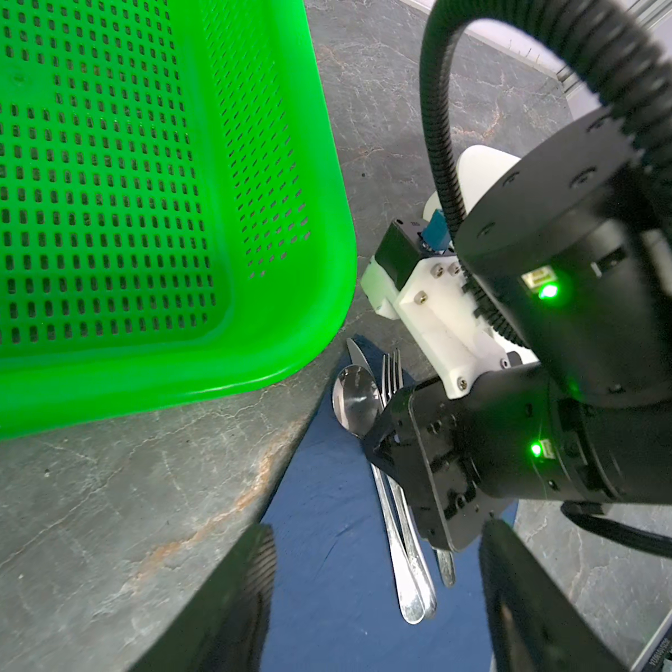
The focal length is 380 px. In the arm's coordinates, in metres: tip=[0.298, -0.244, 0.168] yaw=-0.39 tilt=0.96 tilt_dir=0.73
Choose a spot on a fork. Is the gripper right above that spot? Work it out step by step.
Fork: pixel (391, 362)
Going straight down, the gripper lands at: (223, 514)
Offset right in the image ≈ 0.115 m
Offset up in the image ≈ 0.099 m
Image right, in the arm's axes = (cos(yaw), sin(yaw)) = (cos(-0.39), sin(-0.39)) = (0.925, -0.380)
Image up, in the arm's axes = (-sin(yaw), cos(yaw)) = (0.380, 0.925)
Move = offset right * image right + offset up * image up = 0.115 * (0.925, -0.380) + 0.099 * (0.380, 0.925) = (0.144, 0.048) m
Goal = tip + move = (0.298, -0.244) + (0.144, 0.048) = (0.442, -0.196) m
Distance to move = sqrt(0.144^2 + 0.048^2) = 0.152 m
Lined up (within 0.02 m)? 0.152 >= 0.02, so no
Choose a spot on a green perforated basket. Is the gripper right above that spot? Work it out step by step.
Green perforated basket: pixel (93, 250)
Going straight down, the gripper lands at: (223, 514)
Offset right in the image ≈ -0.088 m
Offset up in the image ≈ 0.127 m
Image right, in the arm's axes = (cos(yaw), sin(yaw)) = (cos(-0.39), sin(-0.39)) = (0.925, -0.380)
Image up, in the arm's axes = (-sin(yaw), cos(yaw)) = (0.380, 0.925)
Move = offset right * image right + offset up * image up = -0.088 * (0.925, -0.380) + 0.127 * (0.380, 0.925) = (-0.033, 0.151) m
Goal = tip + move = (0.298, -0.244) + (-0.033, 0.151) = (0.265, -0.093) m
Distance to move = sqrt((-0.033)^2 + 0.151^2) = 0.155 m
Lined up (within 0.02 m)? 0.155 >= 0.02, so no
